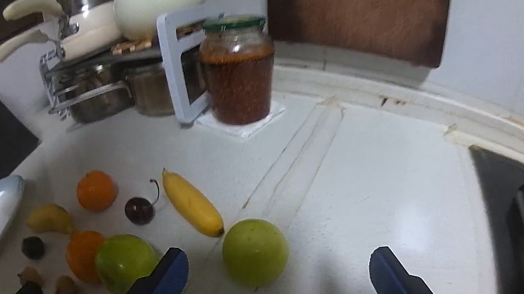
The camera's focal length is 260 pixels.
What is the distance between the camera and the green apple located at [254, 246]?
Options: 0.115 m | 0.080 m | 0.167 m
0.167 m
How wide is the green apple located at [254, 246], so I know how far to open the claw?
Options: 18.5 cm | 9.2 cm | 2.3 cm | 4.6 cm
4.6 cm
